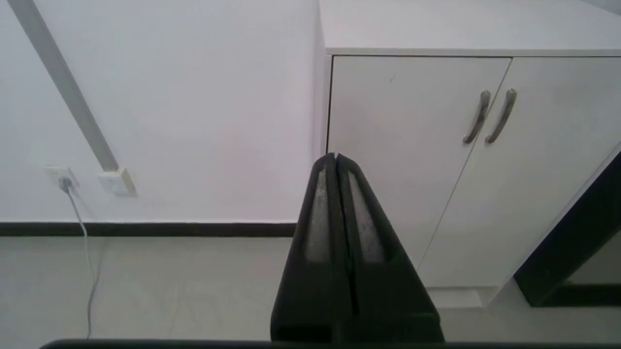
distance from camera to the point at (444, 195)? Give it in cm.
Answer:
around 61.7 cm
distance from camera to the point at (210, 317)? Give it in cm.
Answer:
around 95.2 cm
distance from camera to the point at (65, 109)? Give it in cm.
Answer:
around 79.8 cm
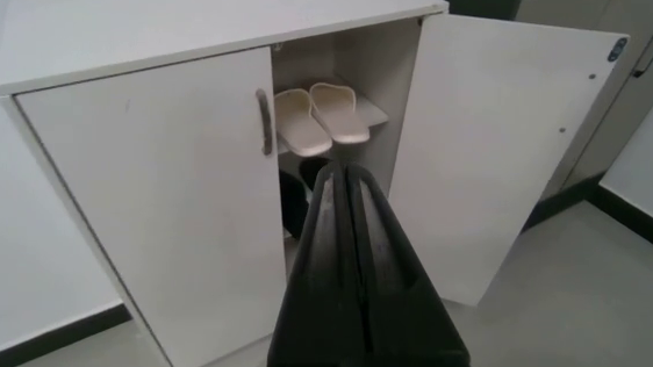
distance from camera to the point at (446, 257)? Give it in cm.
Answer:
around 80.6 cm
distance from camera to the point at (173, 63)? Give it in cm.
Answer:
around 36.6 cm
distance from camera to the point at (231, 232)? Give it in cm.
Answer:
around 55.4 cm
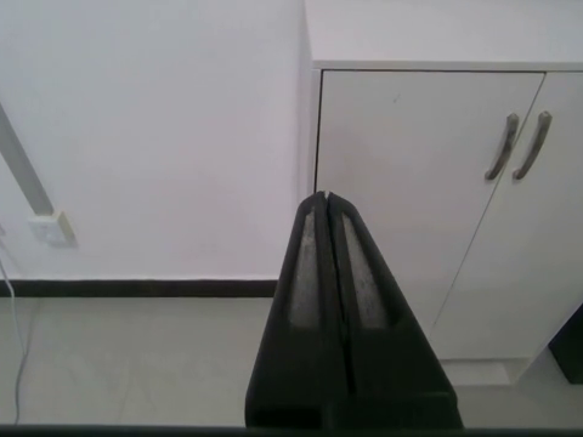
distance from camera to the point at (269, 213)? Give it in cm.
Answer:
around 94.6 cm
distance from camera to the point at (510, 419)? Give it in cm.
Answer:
around 90.1 cm
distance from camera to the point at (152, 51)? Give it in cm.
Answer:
around 69.2 cm
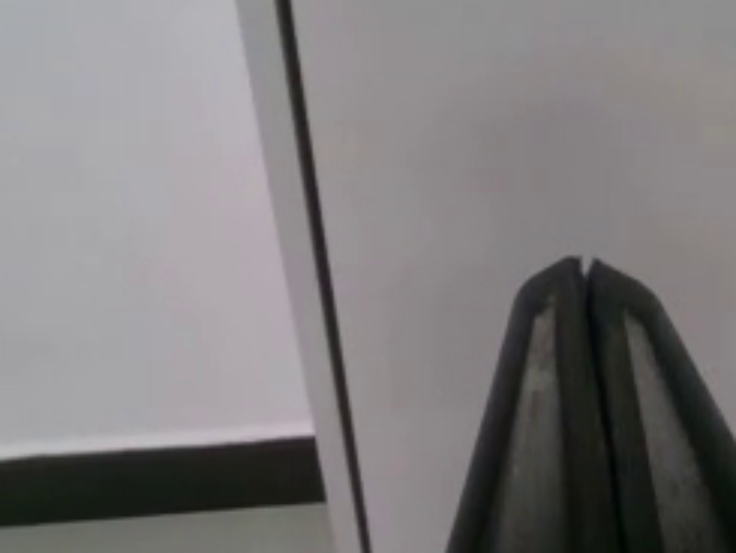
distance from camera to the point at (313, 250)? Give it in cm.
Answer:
around 25.8 cm
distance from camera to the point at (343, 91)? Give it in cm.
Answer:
around 23.2 cm
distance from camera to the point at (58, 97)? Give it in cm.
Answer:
around 57.8 cm
